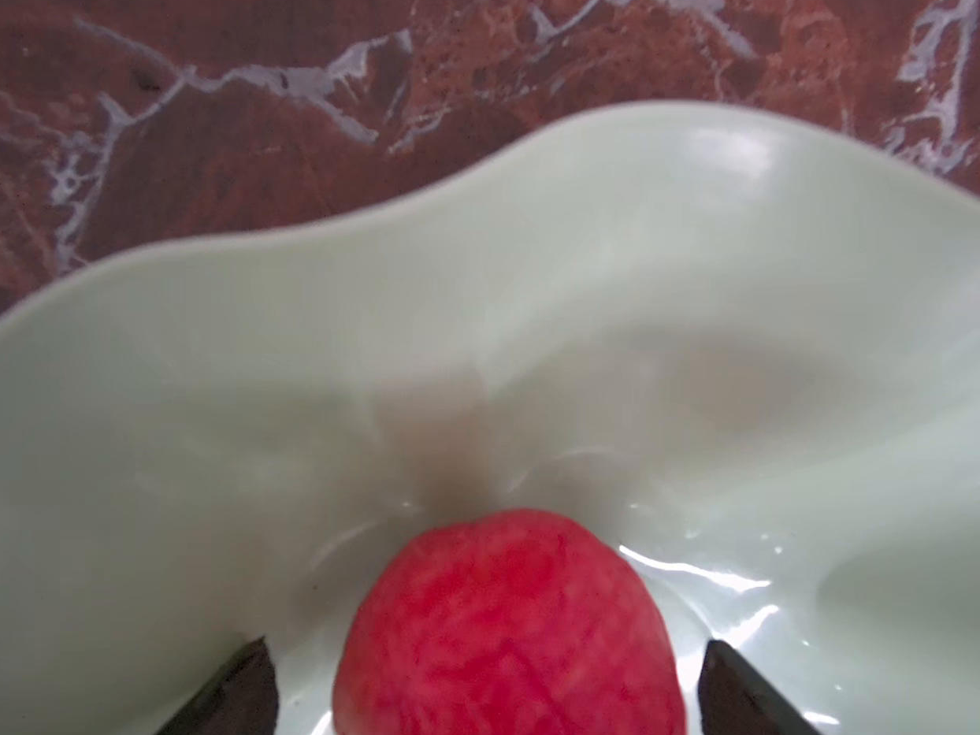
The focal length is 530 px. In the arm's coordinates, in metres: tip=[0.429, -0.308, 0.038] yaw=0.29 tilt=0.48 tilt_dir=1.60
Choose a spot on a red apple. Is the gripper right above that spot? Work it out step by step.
Red apple: pixel (506, 699)
Going straight down, the gripper lands at: (481, 677)
Gap right in the image ≈ 0.001 m
Gap up in the image ≈ 0.010 m (as if seen from straight overhead; perspective puts the point's pixel below the landing spot)
Image right, in the arm's axes = (cos(yaw), sin(yaw)) = (cos(0.29), sin(0.29)) = (0.958, 0.286)
Image up, in the arm's axes = (-sin(yaw), cos(yaw)) = (-0.286, 0.958)
Move = gap right × image right + gap up × image up = 0.001 × (0.958, 0.286) + 0.010 × (-0.286, 0.958) = (-0.002, 0.010) m
Target = tip + move = (0.429, -0.308) + (-0.002, 0.010) = (0.427, -0.298) m
Distance to move = √((-0.002)² + 0.010²) = 0.010 m
Lined up (within 0.02 m)? 0.010 < 0.02, so yes
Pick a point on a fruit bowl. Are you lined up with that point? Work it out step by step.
Fruit bowl: pixel (900, 443)
Going straight down, the gripper lands at: (481, 677)
Gap right in the image ≈ 0.063 m
Gap up in the image ≈ 0.041 m
Image right, in the arm's axes = (cos(yaw), sin(yaw)) = (cos(0.29), sin(0.29)) = (0.958, 0.286)
Image up, in the arm's axes = (-sin(yaw), cos(yaw)) = (-0.286, 0.958)
Move = gap right × image right + gap up × image up = 0.063 × (0.958, 0.286) + 0.041 × (-0.286, 0.958) = (0.049, 0.057) m
Target = tip + move = (0.429, -0.308) + (0.049, 0.057) = (0.478, -0.251) m
Distance to move = √(0.049² + 0.057²) = 0.075 m
Lined up (within 0.02 m)? 0.075 ≥ 0.02, so no
